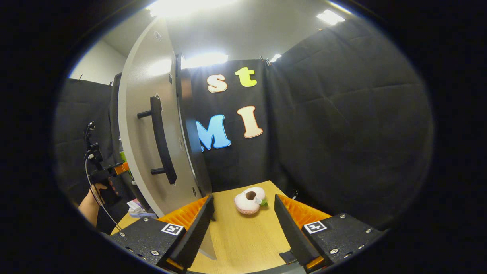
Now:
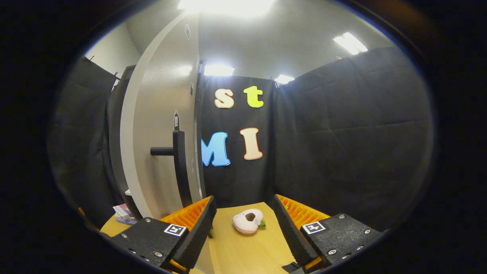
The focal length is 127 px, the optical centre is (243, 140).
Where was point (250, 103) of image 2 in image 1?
[243, 83]
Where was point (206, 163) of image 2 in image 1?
[208, 147]
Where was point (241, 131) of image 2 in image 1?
[238, 111]
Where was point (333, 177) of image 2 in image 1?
[336, 147]
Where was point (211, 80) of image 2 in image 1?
[202, 69]
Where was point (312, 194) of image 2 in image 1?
[317, 168]
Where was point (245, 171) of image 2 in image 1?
[247, 150]
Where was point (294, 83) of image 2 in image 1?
[283, 58]
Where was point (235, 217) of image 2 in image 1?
[236, 197]
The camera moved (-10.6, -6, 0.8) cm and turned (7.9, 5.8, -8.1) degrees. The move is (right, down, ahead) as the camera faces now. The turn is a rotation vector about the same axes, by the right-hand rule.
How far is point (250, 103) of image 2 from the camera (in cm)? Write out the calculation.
Same point in image 1: (243, 83)
Lens distortion: too large to triangulate
Depth by eye ≈ 115.0 cm
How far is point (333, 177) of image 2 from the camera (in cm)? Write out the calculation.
Same point in image 1: (336, 147)
Lens distortion: too large to triangulate
Depth by eye ≈ 61.9 cm
